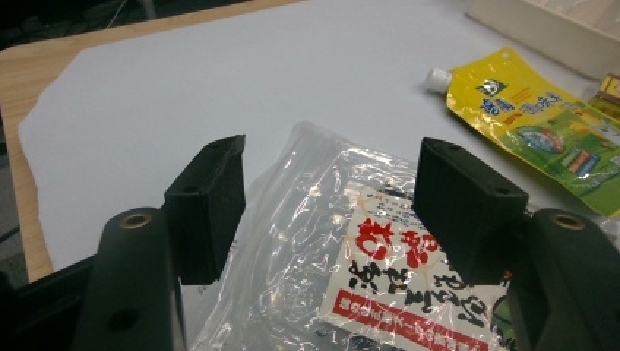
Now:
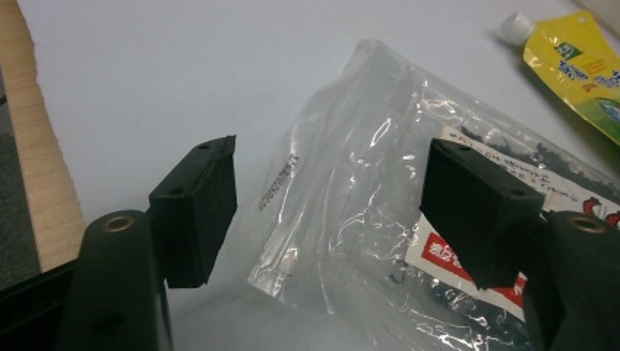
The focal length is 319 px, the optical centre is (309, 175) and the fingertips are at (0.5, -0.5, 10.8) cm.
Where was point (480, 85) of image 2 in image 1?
[407, 138]
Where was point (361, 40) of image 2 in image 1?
[296, 124]
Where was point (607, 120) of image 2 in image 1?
[527, 148]
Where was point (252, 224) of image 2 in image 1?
[195, 306]
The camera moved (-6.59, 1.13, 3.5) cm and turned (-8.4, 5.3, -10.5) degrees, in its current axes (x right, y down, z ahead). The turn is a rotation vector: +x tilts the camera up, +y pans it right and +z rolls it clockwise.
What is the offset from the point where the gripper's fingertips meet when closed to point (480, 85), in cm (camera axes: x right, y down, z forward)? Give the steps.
Same point in image 1: (407, 138)
Lens distortion: small
With the camera's turn undone = (407, 138) rotated by (8.4, -5.3, 10.5) degrees = (387, 107)
Shift in x = 387 - 480 = -93 px
Pixels from centre = 387 - 309 = 78 px
Depth = (focal length * move right - pixels from centre * move ahead) / shift = (319 * (-6.59) - 78 * 3.5) / (-93) = (-2102.21 - 273) / (-93) = -2375.21 / (-93) = 25.5 cm
Right of the camera ~ 13.8 cm
Down from the camera ~ -7.3 cm
Offset = (right, down, depth) - fingertips = (13.8, -7.3, 25.5) - (0.5, -0.5, 10.8) = (13.3, -6.8, 14.7) cm
Between the fingers? no
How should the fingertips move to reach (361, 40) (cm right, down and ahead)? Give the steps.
Same point in image 1: (296, 124)
Lens distortion: small
With the camera's turn undone = (296, 124) rotated by (8.4, -5.3, 10.5) degrees = (280, 70)
Shift in x = 280 - 361 = -81 px
Pixels from centre = 280 - 309 = -29 px
Depth = (focal length * move right - pixels from centre * move ahead) / shift = (319 * (-6.59) - (-29) * 3.5) / (-81) = (-2102.21 - (-101.5)) / (-81) = -2000.71 / (-81) = 24.7 cm
Right of the camera ~ 4.1 cm
Down from the camera ~ -10.6 cm
Offset = (right, down, depth) - fingertips = (4.1, -10.6, 24.7) - (0.5, -0.5, 10.8) = (3.6, -10.1, 13.9) cm
Between the fingers? no
